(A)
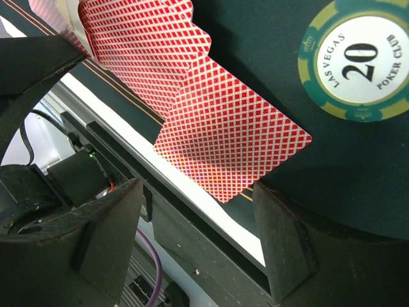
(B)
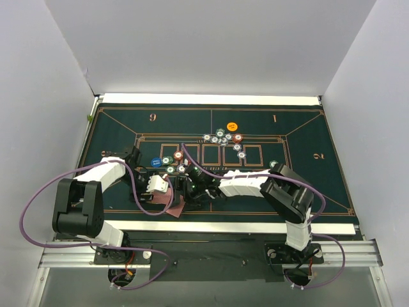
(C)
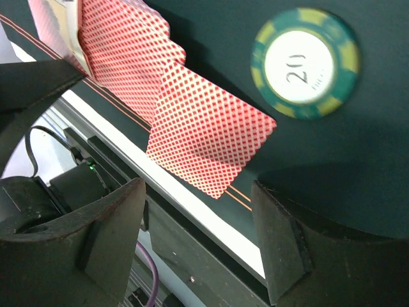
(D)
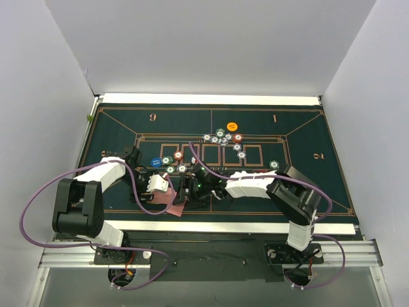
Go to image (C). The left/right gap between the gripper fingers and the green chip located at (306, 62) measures 4.0 centimetres right.
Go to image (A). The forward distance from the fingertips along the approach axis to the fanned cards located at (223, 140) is 0.9 centimetres.
